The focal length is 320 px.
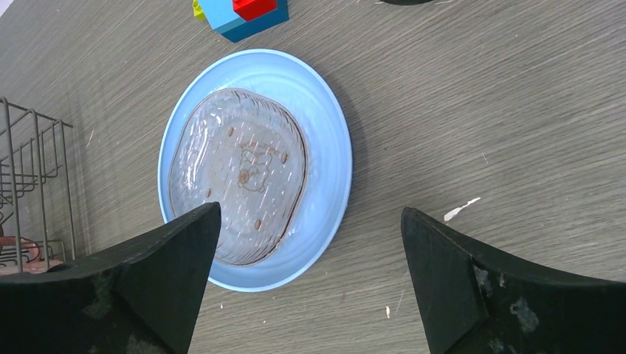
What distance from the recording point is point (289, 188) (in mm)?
264

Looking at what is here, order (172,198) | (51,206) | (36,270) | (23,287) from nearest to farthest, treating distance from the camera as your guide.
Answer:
(23,287)
(172,198)
(36,270)
(51,206)

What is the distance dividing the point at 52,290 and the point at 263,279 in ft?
0.666

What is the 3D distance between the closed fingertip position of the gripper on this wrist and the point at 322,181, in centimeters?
9.5

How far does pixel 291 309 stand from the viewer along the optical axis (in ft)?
0.870

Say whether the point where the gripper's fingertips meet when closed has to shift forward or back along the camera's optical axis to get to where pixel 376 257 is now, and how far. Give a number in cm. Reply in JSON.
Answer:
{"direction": "forward", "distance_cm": 8.6}

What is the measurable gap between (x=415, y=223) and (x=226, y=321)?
0.779 ft

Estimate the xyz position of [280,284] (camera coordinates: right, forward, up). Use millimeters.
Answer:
(-25, 238, -79)

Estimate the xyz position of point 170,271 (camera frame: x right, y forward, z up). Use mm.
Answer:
(-46, 101, -30)

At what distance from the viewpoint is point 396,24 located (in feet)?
0.780

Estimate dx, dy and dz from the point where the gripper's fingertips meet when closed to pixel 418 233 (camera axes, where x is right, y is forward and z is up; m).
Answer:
(0.044, -0.024, -0.005)

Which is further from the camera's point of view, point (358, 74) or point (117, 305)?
point (358, 74)

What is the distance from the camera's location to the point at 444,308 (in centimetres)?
10.1

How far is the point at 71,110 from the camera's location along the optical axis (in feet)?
1.443

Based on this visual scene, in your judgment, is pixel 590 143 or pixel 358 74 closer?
pixel 590 143

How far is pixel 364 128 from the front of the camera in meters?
0.245

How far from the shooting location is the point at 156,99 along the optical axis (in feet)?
1.177

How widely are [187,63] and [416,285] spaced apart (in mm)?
320

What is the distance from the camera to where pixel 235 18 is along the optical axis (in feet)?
0.895

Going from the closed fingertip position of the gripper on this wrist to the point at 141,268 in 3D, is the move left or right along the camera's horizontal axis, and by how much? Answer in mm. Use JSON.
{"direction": "left", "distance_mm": 43}

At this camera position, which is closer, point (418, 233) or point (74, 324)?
point (74, 324)

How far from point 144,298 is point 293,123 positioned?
195 mm

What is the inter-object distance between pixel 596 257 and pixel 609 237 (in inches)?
0.52

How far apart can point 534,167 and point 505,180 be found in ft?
0.058

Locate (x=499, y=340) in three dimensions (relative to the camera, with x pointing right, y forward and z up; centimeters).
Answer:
(4.2, 7.1, -3.7)

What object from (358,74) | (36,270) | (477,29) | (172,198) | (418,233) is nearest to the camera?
(418,233)

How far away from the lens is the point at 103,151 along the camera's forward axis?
0.399m
